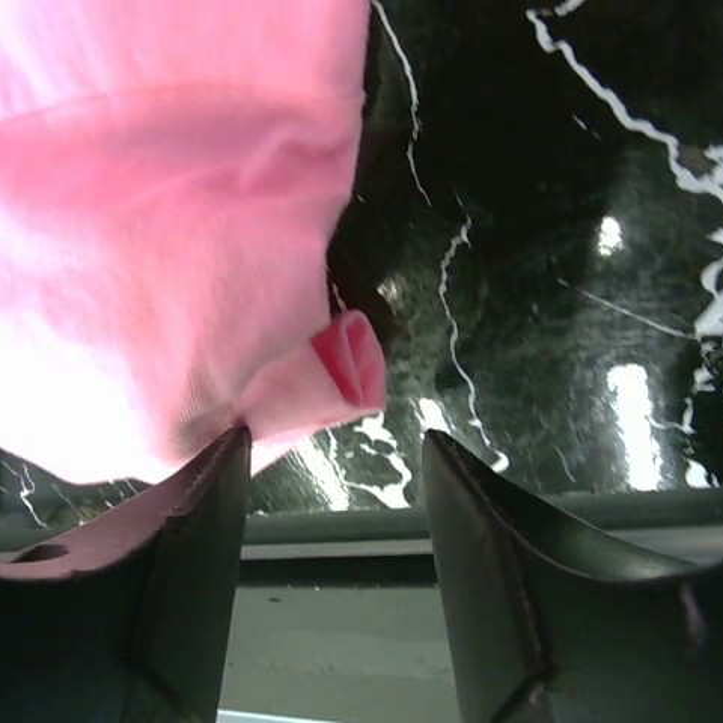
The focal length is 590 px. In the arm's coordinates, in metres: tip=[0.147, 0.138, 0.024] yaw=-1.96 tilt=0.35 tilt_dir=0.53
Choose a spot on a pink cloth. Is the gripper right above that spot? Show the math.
Pink cloth: pixel (103, 184)
Going straight down, the gripper lands at: (339, 435)
Gap right in the picture ≈ -0.049 m
Gap up in the picture ≈ 0.063 m
Picture right, in the arm's axes = (cos(yaw), sin(yaw)) = (cos(-1.96), sin(-1.96)) = (-0.379, -0.925)
Picture up, in the arm's axes = (-sin(yaw), cos(yaw)) = (0.925, -0.379)
Move = gap right × picture right + gap up × picture up = -0.049 × (-0.379, -0.925) + 0.063 × (0.925, -0.379) = (0.077, 0.021) m
Target = tip + move = (0.147, 0.138) + (0.077, 0.021) = (0.224, 0.159) m
Length of the move = √(0.077² + 0.021²) = 0.080 m
Lined up (within 0.02 m)? 0.080 ≥ 0.02, so no
